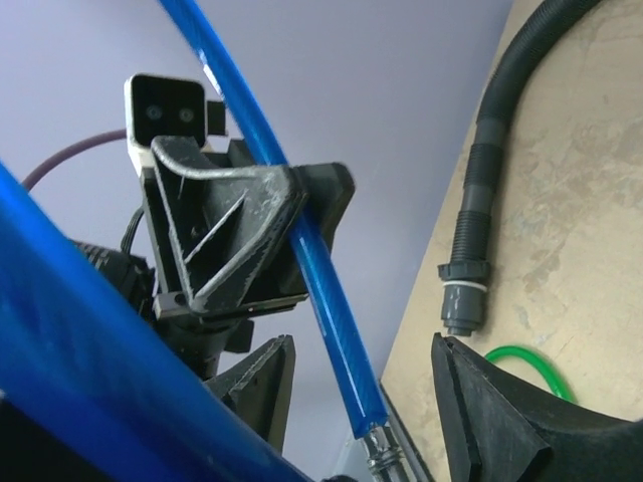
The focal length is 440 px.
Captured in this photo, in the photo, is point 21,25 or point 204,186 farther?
point 21,25

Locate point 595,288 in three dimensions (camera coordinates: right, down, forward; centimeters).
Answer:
(26.4, 4.6, 39.3)

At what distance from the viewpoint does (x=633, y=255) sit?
361 millimetres

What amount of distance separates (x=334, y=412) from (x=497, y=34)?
0.76 m

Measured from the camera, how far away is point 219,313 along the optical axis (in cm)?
20.6

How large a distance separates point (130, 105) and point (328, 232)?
0.524 feet

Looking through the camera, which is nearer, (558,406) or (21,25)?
(558,406)

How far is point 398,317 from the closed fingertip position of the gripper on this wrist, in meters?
0.69

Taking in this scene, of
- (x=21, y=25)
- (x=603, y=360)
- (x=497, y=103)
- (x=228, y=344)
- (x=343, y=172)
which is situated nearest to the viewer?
(x=343, y=172)

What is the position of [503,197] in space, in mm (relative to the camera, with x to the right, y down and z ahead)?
(248, -60, 571)

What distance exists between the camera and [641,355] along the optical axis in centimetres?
33.1

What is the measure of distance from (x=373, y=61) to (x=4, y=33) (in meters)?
0.51

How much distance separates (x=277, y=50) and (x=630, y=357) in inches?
23.87

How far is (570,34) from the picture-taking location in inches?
20.26

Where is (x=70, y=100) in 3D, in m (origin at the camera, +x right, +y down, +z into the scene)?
(-0.351, -0.198, 0.656)

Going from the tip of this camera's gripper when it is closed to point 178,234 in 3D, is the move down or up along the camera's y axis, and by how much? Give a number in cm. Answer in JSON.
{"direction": "up", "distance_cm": 3.1}

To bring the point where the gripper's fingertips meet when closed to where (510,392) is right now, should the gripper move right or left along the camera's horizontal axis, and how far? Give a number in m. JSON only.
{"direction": "right", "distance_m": 0.023}

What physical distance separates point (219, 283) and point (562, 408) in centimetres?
14.2

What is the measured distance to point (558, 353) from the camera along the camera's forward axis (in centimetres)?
41.7

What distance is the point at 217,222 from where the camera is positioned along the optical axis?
8.24 inches

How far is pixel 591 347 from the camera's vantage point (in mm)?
380

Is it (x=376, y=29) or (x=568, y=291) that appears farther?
(x=376, y=29)

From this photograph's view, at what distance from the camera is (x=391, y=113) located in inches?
28.22

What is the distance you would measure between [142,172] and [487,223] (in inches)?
17.43

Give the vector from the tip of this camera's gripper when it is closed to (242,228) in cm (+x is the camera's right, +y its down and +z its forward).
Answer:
(-4.7, -3.3, 3.9)

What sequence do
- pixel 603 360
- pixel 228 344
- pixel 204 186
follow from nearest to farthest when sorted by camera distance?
pixel 204 186, pixel 228 344, pixel 603 360

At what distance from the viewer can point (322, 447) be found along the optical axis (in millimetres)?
879
